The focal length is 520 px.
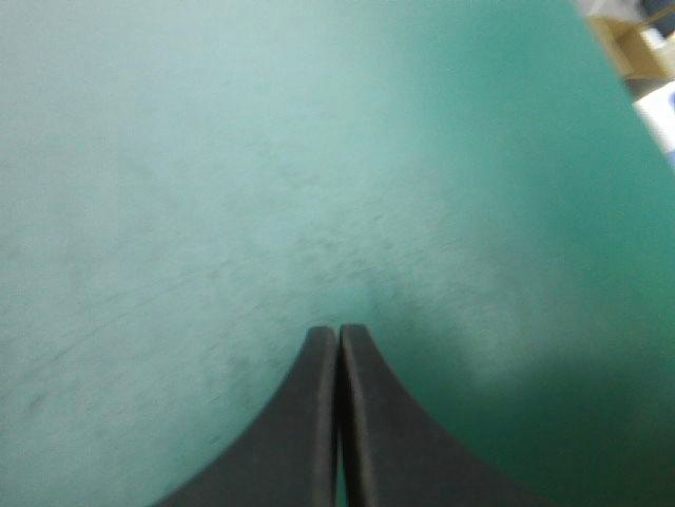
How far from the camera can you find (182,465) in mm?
266

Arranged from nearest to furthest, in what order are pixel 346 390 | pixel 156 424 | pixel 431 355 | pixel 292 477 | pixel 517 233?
pixel 292 477 < pixel 346 390 < pixel 156 424 < pixel 431 355 < pixel 517 233

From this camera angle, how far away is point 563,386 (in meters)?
0.44

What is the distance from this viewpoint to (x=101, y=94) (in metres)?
0.34

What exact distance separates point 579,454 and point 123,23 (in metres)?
0.47

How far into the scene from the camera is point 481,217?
0.48 metres

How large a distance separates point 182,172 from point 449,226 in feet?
0.77

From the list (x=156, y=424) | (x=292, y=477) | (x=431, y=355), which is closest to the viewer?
(x=292, y=477)

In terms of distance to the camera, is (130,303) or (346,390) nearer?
(346,390)

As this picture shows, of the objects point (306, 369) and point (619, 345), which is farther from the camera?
point (619, 345)

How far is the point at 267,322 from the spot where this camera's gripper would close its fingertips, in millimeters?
213

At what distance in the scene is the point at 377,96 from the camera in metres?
0.49

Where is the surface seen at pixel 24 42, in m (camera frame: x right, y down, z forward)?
(-0.193, -0.116, 0.330)

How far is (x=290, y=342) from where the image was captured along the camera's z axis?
32.9 centimetres

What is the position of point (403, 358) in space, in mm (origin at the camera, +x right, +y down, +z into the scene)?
(49, 92, 368)

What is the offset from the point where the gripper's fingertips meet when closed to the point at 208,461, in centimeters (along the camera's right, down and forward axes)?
(-6.6, 8.9, 15.2)

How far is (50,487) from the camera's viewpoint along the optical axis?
0.23 m

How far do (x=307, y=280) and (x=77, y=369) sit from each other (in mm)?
149

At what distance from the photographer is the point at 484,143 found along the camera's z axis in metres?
0.55

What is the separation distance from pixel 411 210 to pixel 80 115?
258 mm

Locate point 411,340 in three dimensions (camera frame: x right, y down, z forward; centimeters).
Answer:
(5.7, 8.2, 37.9)

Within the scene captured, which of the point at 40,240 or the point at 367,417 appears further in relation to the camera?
the point at 40,240

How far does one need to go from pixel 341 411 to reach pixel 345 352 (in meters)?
0.01

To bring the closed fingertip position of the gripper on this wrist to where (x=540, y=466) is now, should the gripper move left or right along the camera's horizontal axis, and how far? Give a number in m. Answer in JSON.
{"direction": "right", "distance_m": 0.149}

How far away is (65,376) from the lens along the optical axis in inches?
10.13

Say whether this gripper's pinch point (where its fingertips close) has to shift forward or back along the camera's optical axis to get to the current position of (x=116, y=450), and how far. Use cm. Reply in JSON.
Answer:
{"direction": "forward", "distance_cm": 13.4}

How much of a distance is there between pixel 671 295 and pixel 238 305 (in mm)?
521
